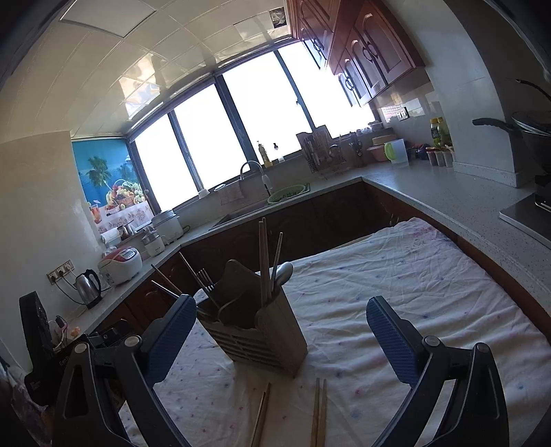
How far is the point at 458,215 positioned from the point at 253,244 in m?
1.28

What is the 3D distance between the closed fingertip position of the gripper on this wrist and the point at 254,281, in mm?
181

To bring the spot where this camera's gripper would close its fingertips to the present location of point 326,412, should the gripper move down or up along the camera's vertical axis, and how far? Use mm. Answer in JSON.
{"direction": "down", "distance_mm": 192}

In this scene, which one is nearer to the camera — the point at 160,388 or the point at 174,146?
the point at 160,388

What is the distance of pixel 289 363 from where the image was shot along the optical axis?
0.27m

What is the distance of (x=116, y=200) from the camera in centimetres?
169.2

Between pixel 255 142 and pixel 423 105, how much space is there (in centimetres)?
154.0

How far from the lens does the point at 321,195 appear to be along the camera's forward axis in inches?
51.63

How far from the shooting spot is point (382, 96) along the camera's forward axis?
1.03 meters

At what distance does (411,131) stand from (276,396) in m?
1.72

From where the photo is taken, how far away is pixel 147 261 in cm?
150.0

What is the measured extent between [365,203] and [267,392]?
1255mm

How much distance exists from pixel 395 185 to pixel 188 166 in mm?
2046

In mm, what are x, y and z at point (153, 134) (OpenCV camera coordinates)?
(-1499, -1211, 1981)

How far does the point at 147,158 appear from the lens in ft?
6.87

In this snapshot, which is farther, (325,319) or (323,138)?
(323,138)

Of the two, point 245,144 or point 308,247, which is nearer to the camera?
point 308,247

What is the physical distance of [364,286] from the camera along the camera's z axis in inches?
16.09

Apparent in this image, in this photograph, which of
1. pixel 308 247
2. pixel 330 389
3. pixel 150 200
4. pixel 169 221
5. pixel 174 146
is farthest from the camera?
pixel 150 200

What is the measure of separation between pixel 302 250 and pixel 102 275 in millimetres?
1451

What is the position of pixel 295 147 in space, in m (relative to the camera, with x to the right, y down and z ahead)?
(0.151, -0.841, 1.893)

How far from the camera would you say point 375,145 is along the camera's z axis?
1.48 m

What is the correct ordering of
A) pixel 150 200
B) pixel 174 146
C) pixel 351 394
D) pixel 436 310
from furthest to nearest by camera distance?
pixel 150 200
pixel 174 146
pixel 436 310
pixel 351 394

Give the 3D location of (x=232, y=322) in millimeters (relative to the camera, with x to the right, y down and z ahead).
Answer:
(-69, 127, 287)

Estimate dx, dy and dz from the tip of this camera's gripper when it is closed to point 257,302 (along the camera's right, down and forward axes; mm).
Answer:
(-35, 65, 185)

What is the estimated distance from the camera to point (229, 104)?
1.81 metres

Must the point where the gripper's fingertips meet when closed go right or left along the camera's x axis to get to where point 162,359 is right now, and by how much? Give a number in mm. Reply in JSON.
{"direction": "left", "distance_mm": 50}
